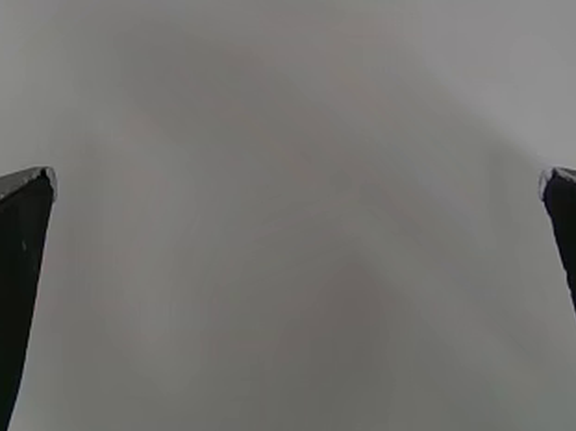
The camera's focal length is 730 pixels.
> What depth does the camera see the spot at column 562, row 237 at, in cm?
10.1 cm
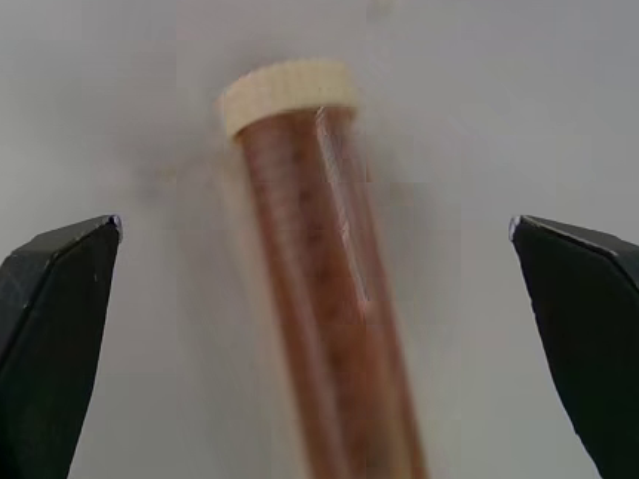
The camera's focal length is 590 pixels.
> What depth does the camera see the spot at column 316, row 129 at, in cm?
13.8 cm
